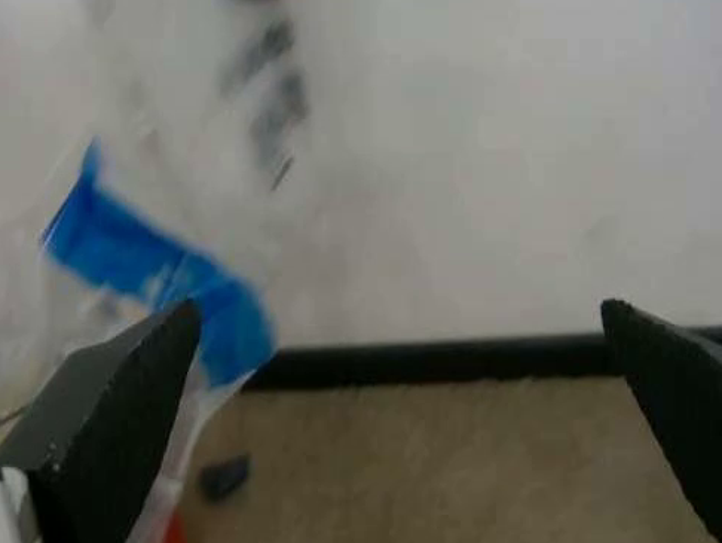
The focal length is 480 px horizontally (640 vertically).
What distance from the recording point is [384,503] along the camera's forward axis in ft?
1.702

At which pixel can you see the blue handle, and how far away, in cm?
(162, 286), 29.0 cm

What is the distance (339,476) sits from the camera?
549 millimetres

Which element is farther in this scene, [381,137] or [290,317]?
[290,317]

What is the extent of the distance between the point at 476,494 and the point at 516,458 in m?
0.057

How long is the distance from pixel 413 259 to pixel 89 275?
1.092ft

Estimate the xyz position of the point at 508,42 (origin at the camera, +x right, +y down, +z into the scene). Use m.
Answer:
(0.125, -0.146, 0.421)

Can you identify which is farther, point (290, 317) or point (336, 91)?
point (290, 317)

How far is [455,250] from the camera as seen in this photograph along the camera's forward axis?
0.517 m

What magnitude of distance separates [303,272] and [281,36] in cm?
19.6

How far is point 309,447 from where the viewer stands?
1.895ft

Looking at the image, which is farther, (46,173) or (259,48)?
(46,173)

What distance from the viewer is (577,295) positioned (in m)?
0.534

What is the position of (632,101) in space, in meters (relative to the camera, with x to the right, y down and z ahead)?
(0.239, -0.112, 0.436)

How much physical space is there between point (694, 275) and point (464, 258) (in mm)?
241

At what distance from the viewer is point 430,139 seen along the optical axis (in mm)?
464

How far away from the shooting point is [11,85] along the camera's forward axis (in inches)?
18.30

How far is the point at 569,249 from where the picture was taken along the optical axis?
50.8 cm
